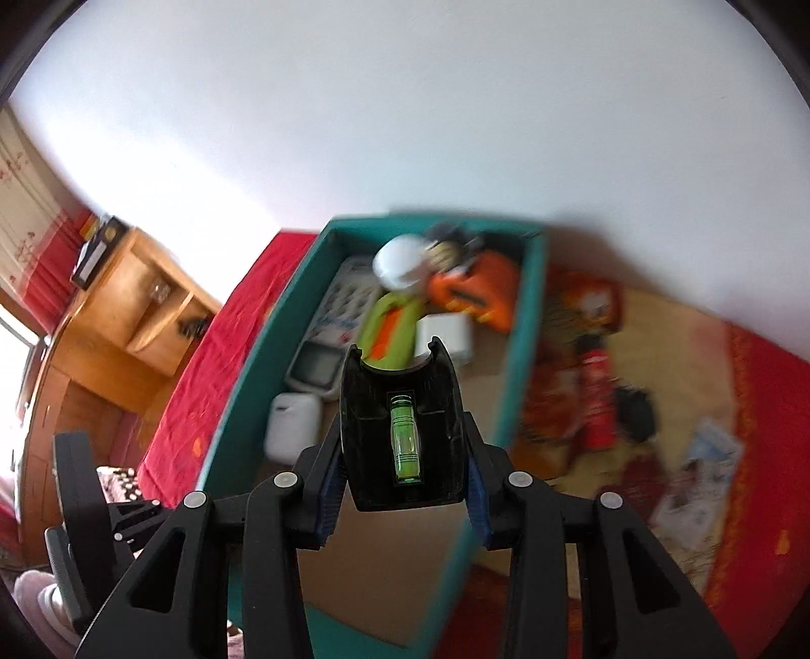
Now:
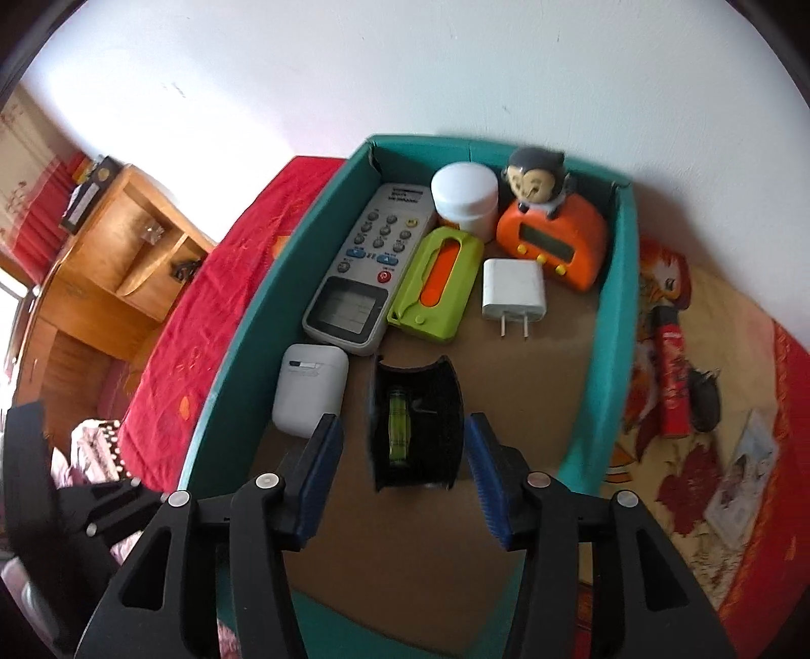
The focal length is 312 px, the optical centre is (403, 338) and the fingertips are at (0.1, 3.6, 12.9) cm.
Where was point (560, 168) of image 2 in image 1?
[461, 238]
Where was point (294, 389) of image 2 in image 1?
[281, 428]
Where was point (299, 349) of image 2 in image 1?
[284, 397]
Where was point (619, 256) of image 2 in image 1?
[524, 301]
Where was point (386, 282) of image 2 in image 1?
[347, 341]
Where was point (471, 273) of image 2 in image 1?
[411, 329]
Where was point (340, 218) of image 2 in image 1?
[312, 291]
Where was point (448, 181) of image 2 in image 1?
[389, 256]
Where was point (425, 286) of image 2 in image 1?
[375, 343]
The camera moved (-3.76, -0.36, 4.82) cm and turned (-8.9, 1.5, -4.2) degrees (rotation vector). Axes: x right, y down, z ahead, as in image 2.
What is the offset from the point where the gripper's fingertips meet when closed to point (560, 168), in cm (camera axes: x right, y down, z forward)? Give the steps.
Match in image 1: (461, 238)
Lens distortion: too large to triangulate
Depth by eye ~ 11.6 cm
Right of the camera ~ 7.3 cm
Down from the camera ~ -7.9 cm
Offset = (right, down, depth) - fingertips = (7.3, -7.9, 11.6) - (0.1, 3.6, 12.9) = (7.2, -11.5, -1.3) cm
Between the fingers? no
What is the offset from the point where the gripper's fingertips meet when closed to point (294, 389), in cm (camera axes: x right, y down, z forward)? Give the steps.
Match in image 1: (281, 428)
Lens distortion: too large to triangulate
Depth by eye ~ 16.5 cm
Right of the camera ~ -6.1 cm
Down from the camera ~ 2.9 cm
Offset = (right, down, depth) - fingertips = (-6.1, 2.9, 16.5) - (0.1, 3.6, 12.9) = (-6.2, -0.7, 3.6) cm
Between the fingers? no
